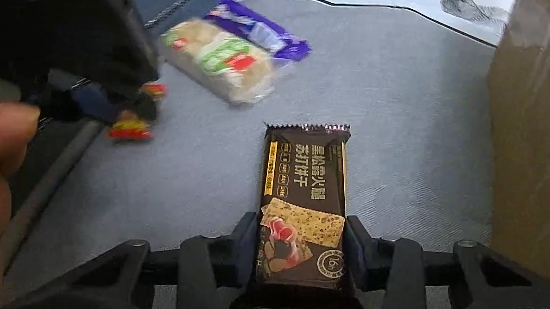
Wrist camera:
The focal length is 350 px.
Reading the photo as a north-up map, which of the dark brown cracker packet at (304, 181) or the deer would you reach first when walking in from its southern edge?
the dark brown cracker packet
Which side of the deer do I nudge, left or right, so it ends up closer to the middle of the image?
right
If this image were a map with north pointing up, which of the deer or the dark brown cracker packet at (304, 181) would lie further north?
the deer
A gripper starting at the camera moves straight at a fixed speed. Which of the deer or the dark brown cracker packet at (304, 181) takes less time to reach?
the dark brown cracker packet
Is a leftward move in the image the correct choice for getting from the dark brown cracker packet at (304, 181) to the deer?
no
